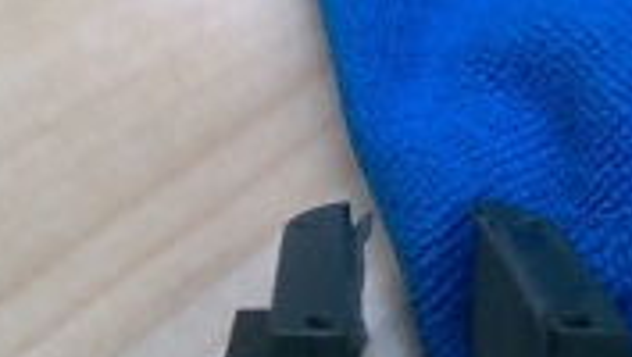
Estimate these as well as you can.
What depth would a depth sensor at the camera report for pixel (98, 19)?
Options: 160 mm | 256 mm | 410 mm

160 mm

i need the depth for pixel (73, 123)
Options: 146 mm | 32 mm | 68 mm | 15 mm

146 mm

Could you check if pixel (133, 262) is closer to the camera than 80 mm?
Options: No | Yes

No

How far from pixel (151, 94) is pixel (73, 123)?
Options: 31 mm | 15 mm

15 mm

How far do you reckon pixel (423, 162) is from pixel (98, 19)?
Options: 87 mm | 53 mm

87 mm

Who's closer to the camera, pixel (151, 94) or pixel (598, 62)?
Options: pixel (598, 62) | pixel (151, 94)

pixel (598, 62)

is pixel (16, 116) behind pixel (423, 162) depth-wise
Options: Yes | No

Yes

